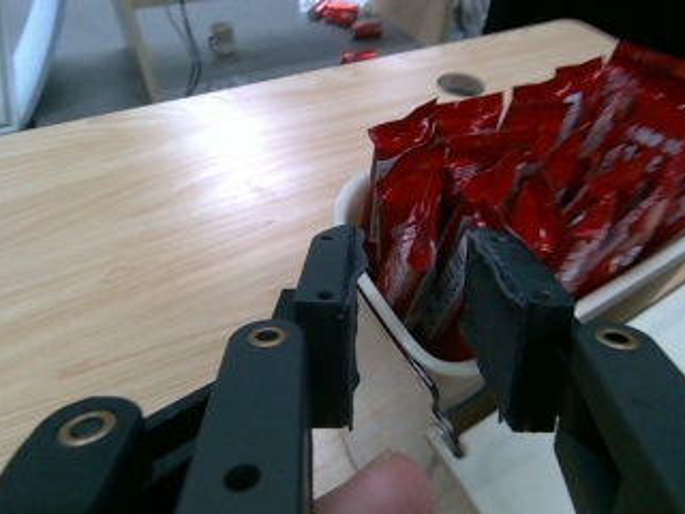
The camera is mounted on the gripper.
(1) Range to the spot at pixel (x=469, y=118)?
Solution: ~5.3 inches
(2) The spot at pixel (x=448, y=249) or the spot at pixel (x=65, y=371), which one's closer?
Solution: the spot at pixel (x=448, y=249)
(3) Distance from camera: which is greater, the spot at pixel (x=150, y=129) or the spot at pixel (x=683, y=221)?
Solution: the spot at pixel (x=150, y=129)
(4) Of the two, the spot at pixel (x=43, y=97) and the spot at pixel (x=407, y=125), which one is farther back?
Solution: the spot at pixel (x=43, y=97)
